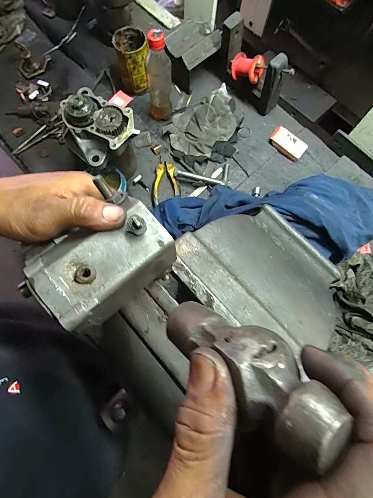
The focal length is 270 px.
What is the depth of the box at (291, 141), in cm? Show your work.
Endpoints: (272, 132), (302, 155)
True size ≈ 9.0 cm
Size in the image = √((302 − 272)² + (155 − 132)²) = 38 px
Depth = focal length × true size / size in the image = 270 × 9.0 / 38 = 63.9 cm
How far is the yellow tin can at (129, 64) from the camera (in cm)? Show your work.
Endpoints: (126, 26), (142, 93)
True size ≈ 16.5 cm
Size in the image = √((142 − 126)² + (93 − 26)²) = 69 px
Depth = focal length × true size / size in the image = 270 × 16.5 / 69 = 64.6 cm
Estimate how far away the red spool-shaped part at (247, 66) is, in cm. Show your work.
Endpoints: (229, 67), (265, 67)
True size ≈ 8.2 cm
Size in the image = 265 − 229 = 36 px
Depth = focal length × true size / size in the image = 270 × 8.2 / 36 = 61.5 cm
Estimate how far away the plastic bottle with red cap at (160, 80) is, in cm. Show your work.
Endpoints: (156, 28), (160, 120)
True size ≈ 19.5 cm
Size in the image = √((160 − 156)² + (120 − 28)²) = 92 px
Depth = focal length × true size / size in the image = 270 × 19.5 / 92 = 57.2 cm
